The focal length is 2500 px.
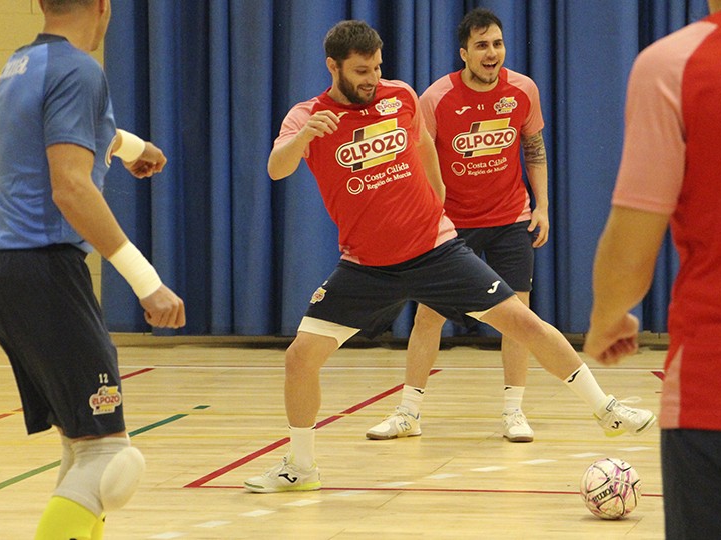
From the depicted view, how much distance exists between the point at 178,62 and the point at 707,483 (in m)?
14.4

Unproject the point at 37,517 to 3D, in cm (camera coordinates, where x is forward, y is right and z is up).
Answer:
(859, -111, -85)

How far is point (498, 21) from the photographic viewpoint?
468 inches

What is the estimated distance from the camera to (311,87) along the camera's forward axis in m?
17.1

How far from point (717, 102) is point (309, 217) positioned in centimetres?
1372

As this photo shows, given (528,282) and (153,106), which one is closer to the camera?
(528,282)

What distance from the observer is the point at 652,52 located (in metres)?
3.49

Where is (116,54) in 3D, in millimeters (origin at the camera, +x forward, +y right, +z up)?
(17527, -1709, 1513)

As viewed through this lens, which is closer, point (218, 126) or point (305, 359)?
point (305, 359)

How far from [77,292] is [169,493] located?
143 inches

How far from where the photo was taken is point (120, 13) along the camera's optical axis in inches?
689

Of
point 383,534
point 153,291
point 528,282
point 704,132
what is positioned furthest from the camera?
point 528,282

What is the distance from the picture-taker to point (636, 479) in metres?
8.36

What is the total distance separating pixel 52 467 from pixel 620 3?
24.7 feet

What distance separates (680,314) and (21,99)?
233cm

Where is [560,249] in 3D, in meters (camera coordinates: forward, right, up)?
(17.04, 1.37, 0.14)

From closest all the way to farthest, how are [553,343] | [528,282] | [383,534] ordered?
[383,534] → [553,343] → [528,282]

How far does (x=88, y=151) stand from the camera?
5.51 meters

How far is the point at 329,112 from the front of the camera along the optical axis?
8.85m

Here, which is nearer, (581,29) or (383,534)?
(383,534)

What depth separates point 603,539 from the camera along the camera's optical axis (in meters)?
7.79

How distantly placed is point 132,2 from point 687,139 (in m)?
14.3

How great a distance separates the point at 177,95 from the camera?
17709mm
